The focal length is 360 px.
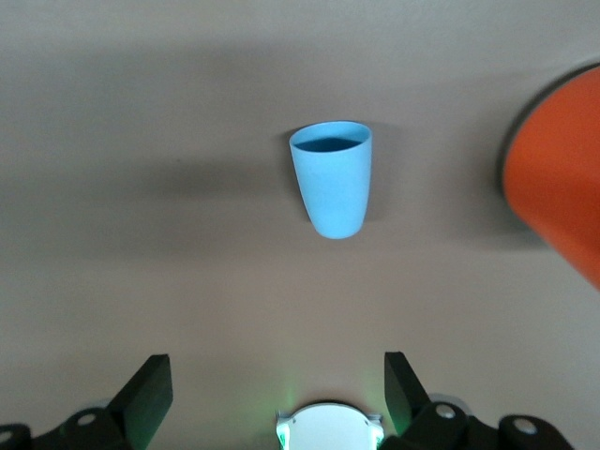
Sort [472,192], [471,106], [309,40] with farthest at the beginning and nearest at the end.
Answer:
1. [472,192]
2. [471,106]
3. [309,40]

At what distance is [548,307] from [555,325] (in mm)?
39

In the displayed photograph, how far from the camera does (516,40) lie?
0.330 m

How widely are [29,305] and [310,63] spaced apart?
20.50 inches

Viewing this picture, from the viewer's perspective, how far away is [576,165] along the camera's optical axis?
0.279 metres

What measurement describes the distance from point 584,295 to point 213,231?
1.615 feet

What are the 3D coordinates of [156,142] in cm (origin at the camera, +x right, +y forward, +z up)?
(-15.9, 39.3, 9.1)

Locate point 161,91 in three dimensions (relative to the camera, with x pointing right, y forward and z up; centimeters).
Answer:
(-14.3, 36.6, 13.7)

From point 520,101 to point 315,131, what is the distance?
0.674ft

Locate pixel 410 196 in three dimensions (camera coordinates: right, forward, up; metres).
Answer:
(0.123, 0.413, 0.034)

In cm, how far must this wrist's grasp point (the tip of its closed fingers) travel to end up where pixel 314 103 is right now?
27.4

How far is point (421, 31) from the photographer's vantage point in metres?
0.329

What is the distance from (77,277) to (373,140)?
1.413 ft

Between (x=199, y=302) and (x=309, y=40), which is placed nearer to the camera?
(x=309, y=40)

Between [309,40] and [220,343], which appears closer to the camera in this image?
[309,40]

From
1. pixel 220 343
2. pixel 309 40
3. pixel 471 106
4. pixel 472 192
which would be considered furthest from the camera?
pixel 220 343

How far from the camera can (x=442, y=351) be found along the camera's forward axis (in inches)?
21.24

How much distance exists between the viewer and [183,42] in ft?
1.121

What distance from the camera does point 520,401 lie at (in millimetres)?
589

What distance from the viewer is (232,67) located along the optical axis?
1.152ft

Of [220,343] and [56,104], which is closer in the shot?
[56,104]

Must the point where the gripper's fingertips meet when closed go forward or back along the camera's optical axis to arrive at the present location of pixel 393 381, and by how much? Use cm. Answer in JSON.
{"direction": "back", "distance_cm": 2.9}

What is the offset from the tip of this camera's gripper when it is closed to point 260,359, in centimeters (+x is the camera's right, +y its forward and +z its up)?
(-5.5, 40.0, -14.8)

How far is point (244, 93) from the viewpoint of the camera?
0.363 meters

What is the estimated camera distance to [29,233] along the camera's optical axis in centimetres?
46.0

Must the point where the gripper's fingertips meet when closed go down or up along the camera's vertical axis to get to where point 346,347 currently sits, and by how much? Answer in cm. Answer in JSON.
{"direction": "down", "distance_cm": 12.2}

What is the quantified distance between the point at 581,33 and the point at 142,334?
2.089ft
